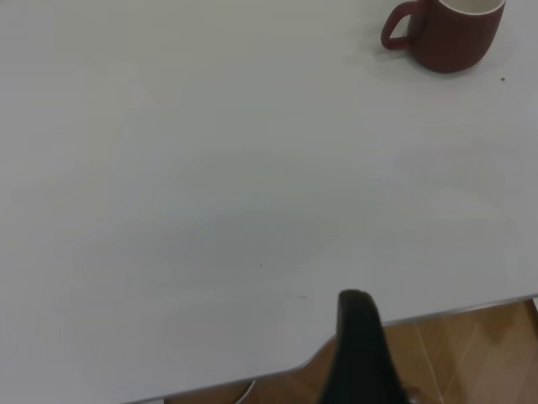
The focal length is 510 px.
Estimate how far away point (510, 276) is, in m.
0.490
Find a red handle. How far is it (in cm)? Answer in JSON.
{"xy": [398, 42], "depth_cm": 59.6}
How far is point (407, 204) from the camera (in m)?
0.522
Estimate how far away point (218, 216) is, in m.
0.517
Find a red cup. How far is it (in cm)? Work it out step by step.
Pixel: (450, 33)
Edge pixels: (381, 36), (494, 36)
Size in pixels = 494 - 381 = 113 px
Actual size ≈ 11.8 cm
Distance from the camera = focal length · actual size / size in pixels = 510 · 11.8 / 113 = 53.3 cm
